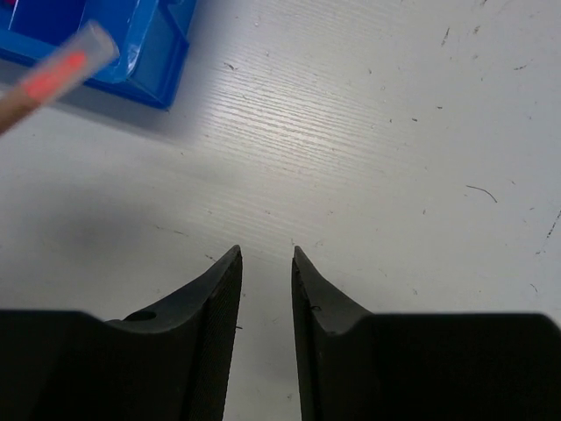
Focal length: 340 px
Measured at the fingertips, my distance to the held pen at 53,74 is 0.113 m.
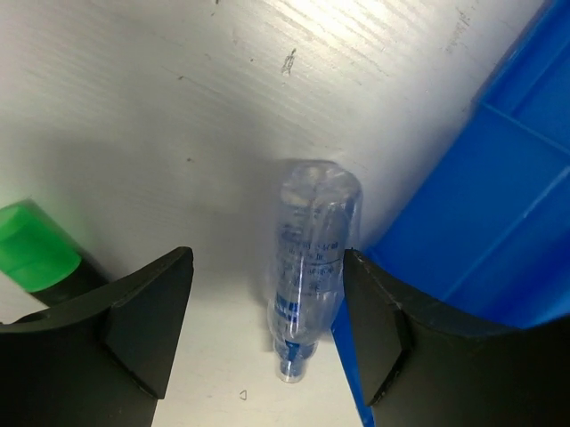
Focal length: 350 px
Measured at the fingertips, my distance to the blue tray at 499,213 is 0.089 m.
